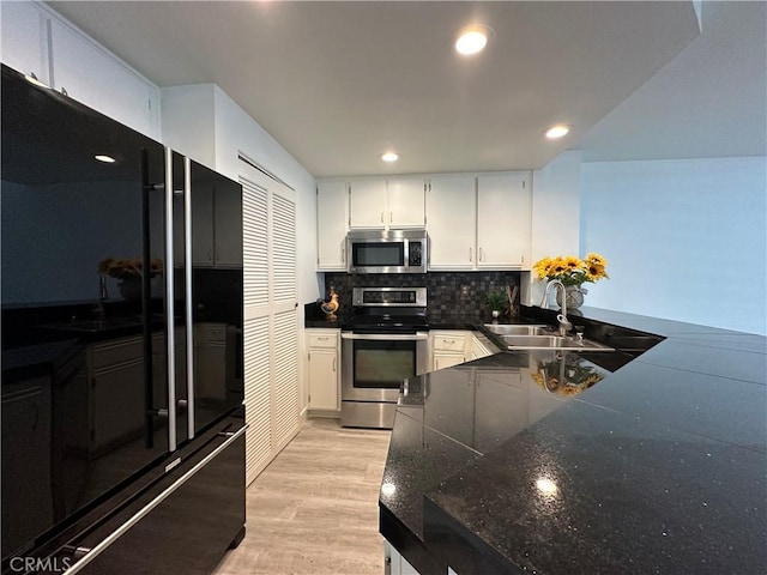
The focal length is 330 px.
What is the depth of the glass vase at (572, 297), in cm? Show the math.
Opposite edges: (555, 293), (586, 293)
True span ≈ 25.1 cm
Span in pixels = 586 − 555 = 31 px
Distance from the camera = focal length × true span ÷ span in pixels = 330 × 25.1 ÷ 31 = 267.2 cm
